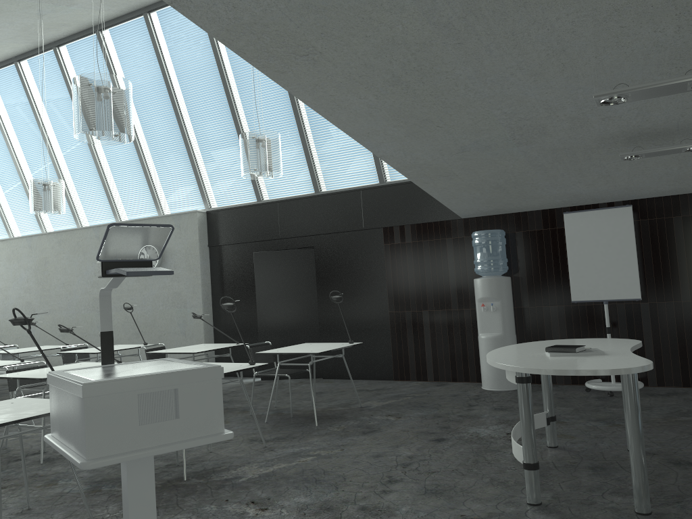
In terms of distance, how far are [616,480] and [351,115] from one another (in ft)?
9.76

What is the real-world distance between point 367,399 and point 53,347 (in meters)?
4.42

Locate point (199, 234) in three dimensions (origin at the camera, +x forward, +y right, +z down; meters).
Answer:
(9.04, -2.22, -0.37)

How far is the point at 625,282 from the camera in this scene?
19.8 feet

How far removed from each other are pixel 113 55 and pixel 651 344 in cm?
830

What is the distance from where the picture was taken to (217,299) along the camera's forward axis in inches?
358

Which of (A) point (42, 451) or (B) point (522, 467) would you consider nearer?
(B) point (522, 467)

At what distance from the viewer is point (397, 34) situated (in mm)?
3402

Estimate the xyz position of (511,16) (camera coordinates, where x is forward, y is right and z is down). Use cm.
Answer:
(322, 89, -131)

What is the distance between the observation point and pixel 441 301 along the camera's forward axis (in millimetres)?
7385

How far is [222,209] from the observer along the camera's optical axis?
907 cm

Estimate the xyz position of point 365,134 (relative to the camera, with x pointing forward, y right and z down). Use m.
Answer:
(4.79, 0.15, -1.00)

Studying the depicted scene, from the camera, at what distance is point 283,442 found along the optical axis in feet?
15.9

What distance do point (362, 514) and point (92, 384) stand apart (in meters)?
1.79

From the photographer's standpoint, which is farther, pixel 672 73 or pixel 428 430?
pixel 428 430

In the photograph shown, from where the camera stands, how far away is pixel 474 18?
3.24 meters

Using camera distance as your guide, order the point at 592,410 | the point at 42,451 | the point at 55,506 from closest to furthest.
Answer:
the point at 55,506 → the point at 42,451 → the point at 592,410

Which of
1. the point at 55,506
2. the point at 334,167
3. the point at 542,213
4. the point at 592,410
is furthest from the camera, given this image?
the point at 334,167

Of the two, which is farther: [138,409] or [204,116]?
[204,116]

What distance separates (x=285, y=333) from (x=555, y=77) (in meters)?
5.51

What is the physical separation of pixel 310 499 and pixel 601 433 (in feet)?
7.89

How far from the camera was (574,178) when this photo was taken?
5761 mm

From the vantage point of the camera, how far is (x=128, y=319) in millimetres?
9707
